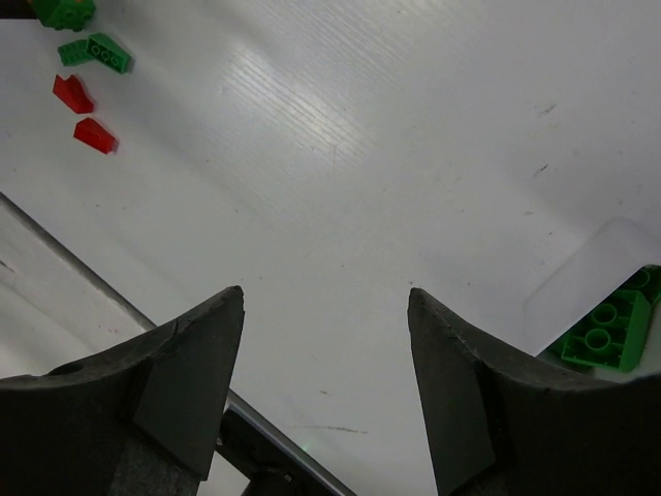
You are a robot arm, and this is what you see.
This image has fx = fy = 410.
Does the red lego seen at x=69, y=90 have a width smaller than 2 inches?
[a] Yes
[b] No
a
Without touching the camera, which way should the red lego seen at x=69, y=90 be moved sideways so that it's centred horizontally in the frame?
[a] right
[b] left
a
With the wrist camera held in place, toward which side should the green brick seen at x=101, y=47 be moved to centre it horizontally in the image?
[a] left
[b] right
b
